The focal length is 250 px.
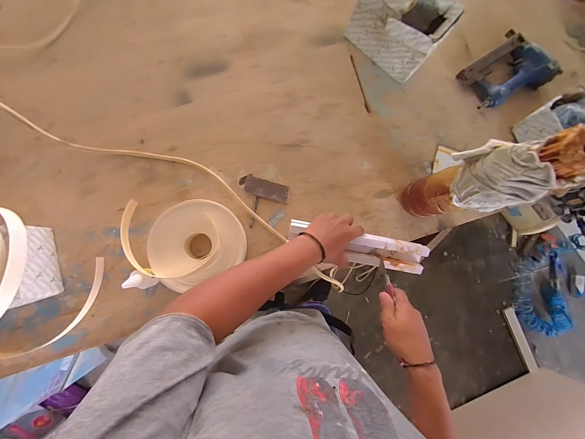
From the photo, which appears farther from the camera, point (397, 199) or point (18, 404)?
point (18, 404)

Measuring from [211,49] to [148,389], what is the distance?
644 millimetres

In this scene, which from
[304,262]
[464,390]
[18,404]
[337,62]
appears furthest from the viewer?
[464,390]

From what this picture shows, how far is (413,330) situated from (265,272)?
259mm

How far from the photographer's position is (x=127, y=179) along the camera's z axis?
1.679ft

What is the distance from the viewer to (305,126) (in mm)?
570

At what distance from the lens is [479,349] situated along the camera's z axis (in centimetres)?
145.2

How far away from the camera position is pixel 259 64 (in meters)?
0.572

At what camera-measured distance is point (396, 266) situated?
485 mm

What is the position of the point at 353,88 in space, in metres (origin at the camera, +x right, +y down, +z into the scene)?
(0.147, -0.314, 0.594)

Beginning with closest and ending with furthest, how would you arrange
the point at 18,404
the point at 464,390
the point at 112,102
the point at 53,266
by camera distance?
1. the point at 53,266
2. the point at 112,102
3. the point at 18,404
4. the point at 464,390

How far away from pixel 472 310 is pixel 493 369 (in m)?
0.342

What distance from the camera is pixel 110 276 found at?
490 millimetres

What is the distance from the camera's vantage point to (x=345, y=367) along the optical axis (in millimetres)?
317

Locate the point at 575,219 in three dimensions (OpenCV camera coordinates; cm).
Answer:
(134.6, 0.1, 117.7)

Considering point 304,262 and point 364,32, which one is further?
point 364,32

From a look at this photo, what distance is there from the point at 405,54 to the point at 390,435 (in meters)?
0.662

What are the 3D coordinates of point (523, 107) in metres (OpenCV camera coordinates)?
(0.592, -0.287, 0.635)

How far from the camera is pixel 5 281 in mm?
374

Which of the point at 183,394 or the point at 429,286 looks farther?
the point at 429,286

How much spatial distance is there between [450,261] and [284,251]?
4.855 ft

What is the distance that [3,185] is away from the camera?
479 millimetres

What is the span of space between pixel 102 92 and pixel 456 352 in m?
1.965
